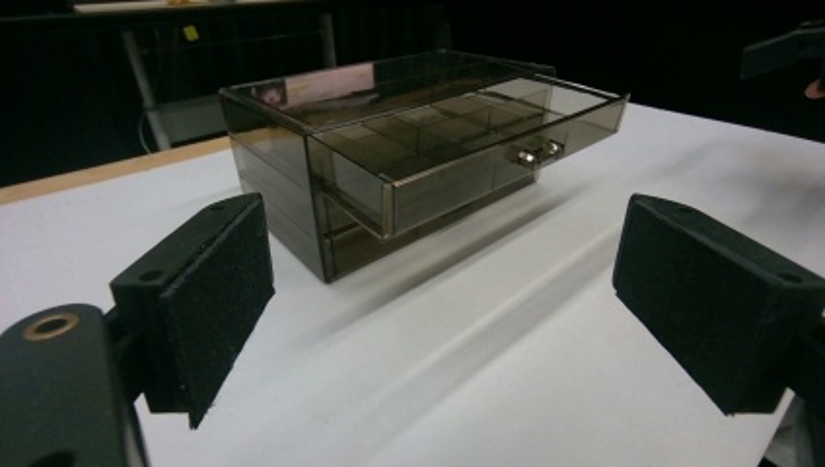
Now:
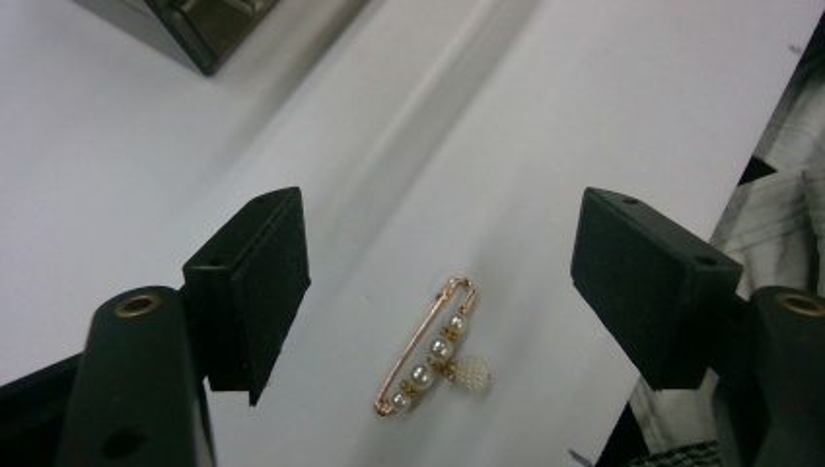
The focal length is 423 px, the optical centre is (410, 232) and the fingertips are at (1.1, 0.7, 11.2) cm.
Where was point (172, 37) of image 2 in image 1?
[318, 253]
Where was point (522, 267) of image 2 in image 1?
out of view
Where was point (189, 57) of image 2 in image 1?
[322, 268]
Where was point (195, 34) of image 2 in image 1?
[332, 255]
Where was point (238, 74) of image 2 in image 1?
[346, 288]
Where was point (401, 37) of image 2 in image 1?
[468, 293]
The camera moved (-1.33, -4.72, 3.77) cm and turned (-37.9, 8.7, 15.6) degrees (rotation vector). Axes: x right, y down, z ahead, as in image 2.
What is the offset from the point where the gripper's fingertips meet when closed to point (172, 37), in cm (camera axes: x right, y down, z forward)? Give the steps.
In image 1: (318, 253)
Lens distortion: small
Corrected for the turn = (318, 253) rotated by (37.9, -8.7, -15.6) degrees = (187, -23)
Parallax in y = -23 - 37 = -60 px
Pixels from centre = -23 - 232 = -255 px
Depth = (focal length * move down - pixels from centre * move ahead) / parallax = (423 * (-4.72) - (-255) * 3.77) / (-60) = (-1996.56 - (-961.35)) / (-60) = -1035.21 / (-60) = 17.3 cm
Right of the camera ≈ -9.9 cm
Down from the camera ≈ -8.1 cm
Offset = (right, down, depth) - fingertips = (-9.9, -8.1, 17.3) - (1.1, 0.7, 11.2) = (-11.0, -8.8, 6.1) cm
Between the fingers? no
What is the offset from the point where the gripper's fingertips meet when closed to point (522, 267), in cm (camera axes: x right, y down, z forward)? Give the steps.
In image 1: out of view, so can't triangulate
Estimated depth ≈ 16.2 cm
Right of the camera = (x - centre x) * depth / focal length = (522 - 410) * 16.2 / 423 = 4.3 cm
Down from the camera = (y - centre y) * depth / focal length = (267 - 232) * 16.2 / 423 = 1.3 cm
Offset = (right, down, depth) - fingertips = (4.3, 1.3, 16.2) - (1.1, 0.7, 11.2) = (3.2, 0.6, 5.0) cm
Between the fingers? no
